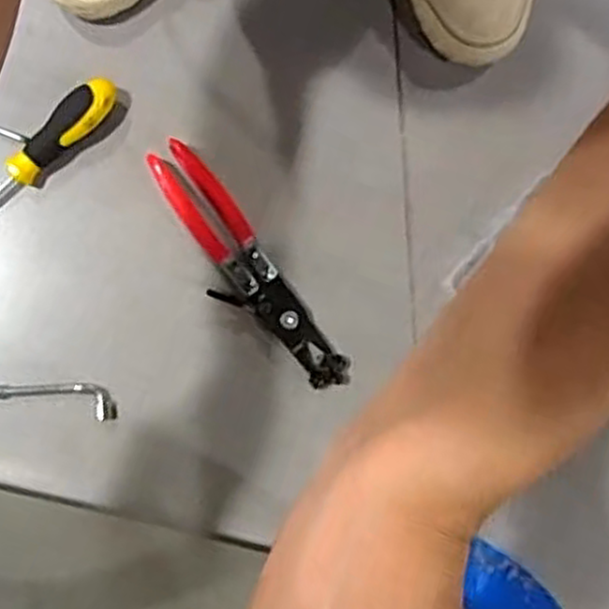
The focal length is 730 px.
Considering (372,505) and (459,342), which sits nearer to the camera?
(372,505)

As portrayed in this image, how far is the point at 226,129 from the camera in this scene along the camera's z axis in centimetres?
57.1

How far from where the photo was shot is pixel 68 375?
55.9 cm

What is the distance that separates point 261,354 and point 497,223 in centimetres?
21.0

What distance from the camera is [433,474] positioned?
0.201m

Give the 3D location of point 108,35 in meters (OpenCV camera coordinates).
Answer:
(-0.158, -0.217, 0.556)

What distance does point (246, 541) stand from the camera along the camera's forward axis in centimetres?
57.0

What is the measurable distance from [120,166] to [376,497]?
1.415 ft

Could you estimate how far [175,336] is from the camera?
0.567 m

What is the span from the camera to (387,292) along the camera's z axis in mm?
589

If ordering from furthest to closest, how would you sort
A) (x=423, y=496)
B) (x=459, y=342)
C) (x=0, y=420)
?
1. (x=0, y=420)
2. (x=459, y=342)
3. (x=423, y=496)

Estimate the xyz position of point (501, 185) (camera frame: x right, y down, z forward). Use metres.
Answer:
(0.154, -0.096, 0.593)

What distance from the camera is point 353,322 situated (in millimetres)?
584

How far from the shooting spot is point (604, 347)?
0.208 m

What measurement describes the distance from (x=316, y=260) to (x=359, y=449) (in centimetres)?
38.0

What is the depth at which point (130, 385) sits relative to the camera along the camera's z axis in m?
0.562

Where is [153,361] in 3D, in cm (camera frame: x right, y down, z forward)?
(-11.7, 4.2, 56.5)

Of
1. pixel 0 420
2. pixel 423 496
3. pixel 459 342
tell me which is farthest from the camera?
pixel 0 420

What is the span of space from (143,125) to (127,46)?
0.067 m

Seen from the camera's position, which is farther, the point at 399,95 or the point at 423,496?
the point at 399,95

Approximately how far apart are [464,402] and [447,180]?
0.414 metres

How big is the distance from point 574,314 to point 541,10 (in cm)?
49.0
